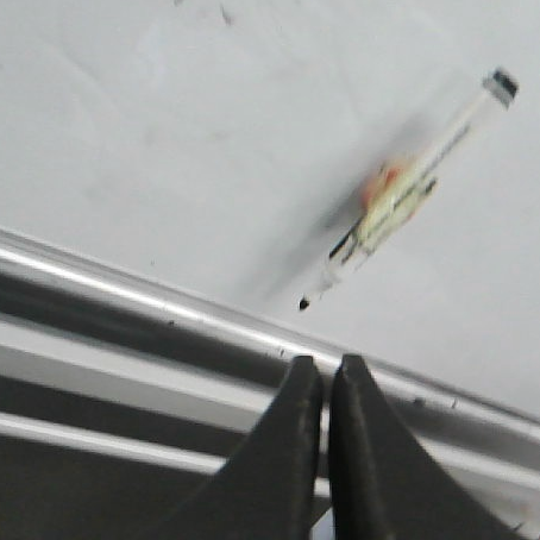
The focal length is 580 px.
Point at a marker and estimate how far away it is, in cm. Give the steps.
Position in the image: (394, 194)
Opposite edges: (326, 263), (511, 77)
Size in pixels = sqrt((511 - 326)**2 + (263 - 77)**2) = 262 px
Real size ~ 11.5 cm
Distance = focal length * real size / size in pixels = 580 * 11.5 / 262 = 25.5 cm
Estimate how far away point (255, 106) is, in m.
0.24
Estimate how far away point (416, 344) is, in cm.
34.3
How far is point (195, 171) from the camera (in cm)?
24.7
